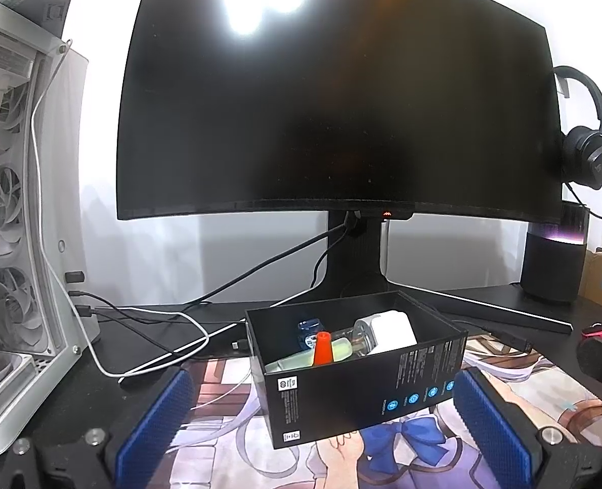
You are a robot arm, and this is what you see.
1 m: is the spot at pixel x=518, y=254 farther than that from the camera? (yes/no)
no
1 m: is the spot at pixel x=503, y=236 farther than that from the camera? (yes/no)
no
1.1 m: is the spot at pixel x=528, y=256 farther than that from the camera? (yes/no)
no
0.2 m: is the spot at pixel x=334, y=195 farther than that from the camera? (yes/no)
yes
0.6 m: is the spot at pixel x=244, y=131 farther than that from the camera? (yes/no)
no
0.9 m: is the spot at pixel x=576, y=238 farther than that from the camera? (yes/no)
no
